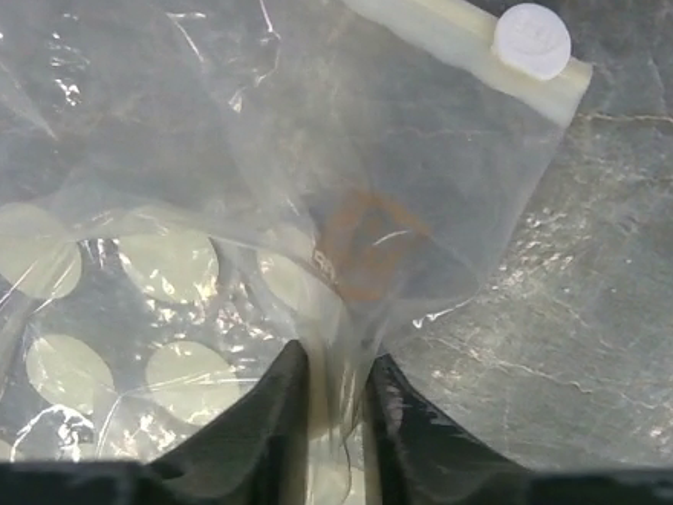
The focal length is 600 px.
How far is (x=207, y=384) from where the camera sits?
0.179m

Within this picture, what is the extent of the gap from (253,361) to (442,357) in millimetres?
54

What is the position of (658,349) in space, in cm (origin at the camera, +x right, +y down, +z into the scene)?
(8.3, 2.5, 15.0)

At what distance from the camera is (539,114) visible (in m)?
0.132

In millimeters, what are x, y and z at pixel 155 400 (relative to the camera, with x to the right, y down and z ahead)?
(-56, 46, 184)

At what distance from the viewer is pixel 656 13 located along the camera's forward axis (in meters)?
0.120

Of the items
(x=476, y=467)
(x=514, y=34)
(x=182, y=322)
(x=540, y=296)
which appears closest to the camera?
(x=476, y=467)

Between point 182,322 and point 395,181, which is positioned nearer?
point 395,181

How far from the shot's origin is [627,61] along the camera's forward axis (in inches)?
4.92

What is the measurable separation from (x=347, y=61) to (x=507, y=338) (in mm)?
81

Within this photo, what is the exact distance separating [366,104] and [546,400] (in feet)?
0.306

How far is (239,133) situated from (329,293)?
0.046m

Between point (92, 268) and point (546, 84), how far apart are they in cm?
12.7

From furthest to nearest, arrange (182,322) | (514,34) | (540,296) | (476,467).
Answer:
(182,322) → (540,296) → (514,34) → (476,467)

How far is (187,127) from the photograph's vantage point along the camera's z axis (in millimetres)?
146

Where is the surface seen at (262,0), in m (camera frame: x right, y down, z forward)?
(-0.016, -0.055, 0.132)

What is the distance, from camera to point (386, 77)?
134mm

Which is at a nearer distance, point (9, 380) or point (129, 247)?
point (129, 247)

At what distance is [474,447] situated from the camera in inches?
3.25

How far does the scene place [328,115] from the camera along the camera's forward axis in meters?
0.139

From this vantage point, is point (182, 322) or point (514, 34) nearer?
point (514, 34)

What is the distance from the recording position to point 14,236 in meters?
0.167

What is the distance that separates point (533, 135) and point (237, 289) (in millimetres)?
85
